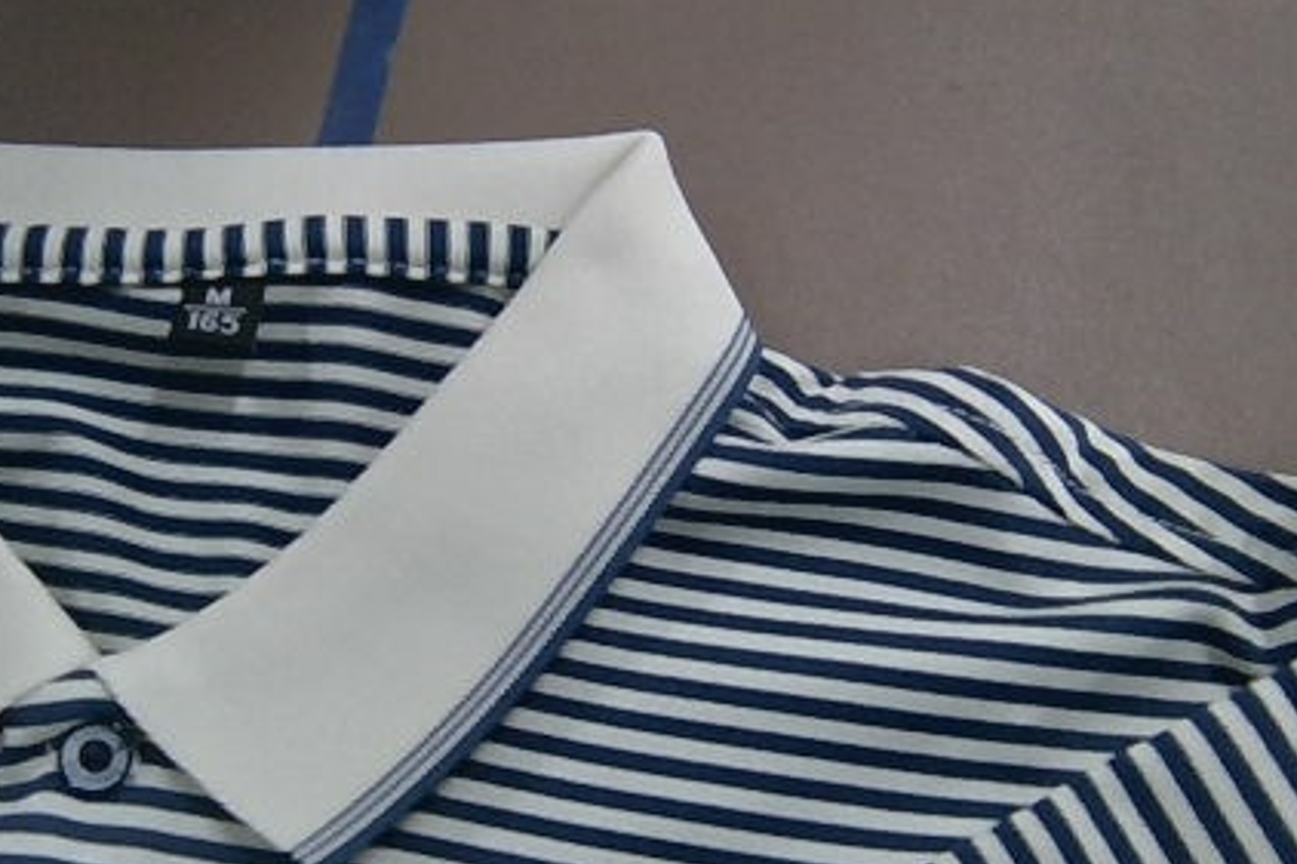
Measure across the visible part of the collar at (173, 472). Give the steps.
Real size ~ 10.2 cm
Edges: (172, 150), (175, 756)
Apparent size = sqrt((175 - 172)**2 + (756 - 150)**2) = 606 px
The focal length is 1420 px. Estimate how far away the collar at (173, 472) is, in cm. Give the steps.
Depth = focal length * real size / apparent size = 1420 * 10.2 / 606 = 23.9 cm
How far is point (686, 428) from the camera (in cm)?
22.2
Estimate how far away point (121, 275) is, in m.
0.232
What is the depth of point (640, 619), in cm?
22.3
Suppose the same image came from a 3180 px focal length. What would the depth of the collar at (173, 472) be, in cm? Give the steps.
Depth = focal length * real size / apparent size = 3180 * 10.2 / 606 = 53.5 cm
